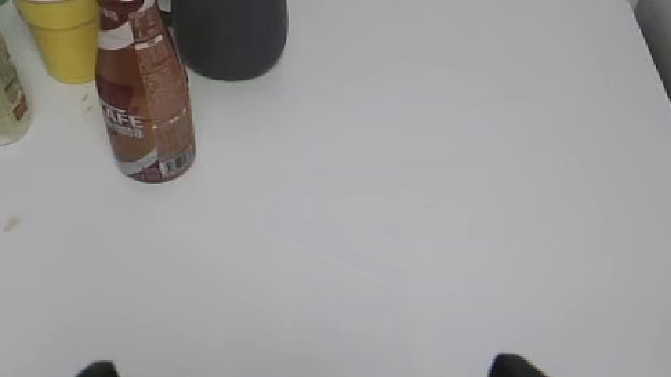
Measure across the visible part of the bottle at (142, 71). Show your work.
Real size ~ 5.0 cm
Endpoints: (97, 77), (182, 67)
Apparent size = sqrt((182 - 97)**2 + (77 - 67)**2) = 86 px
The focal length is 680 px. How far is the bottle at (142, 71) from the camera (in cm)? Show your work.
Depth = focal length * real size / apparent size = 680 * 5.0 / 86 = 39.5 cm
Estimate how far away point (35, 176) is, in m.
0.46
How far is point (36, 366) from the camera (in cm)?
37.6
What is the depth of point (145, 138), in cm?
42.7
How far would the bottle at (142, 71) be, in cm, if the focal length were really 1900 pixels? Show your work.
Depth = focal length * real size / apparent size = 1900 * 5.0 / 86 = 110.5 cm
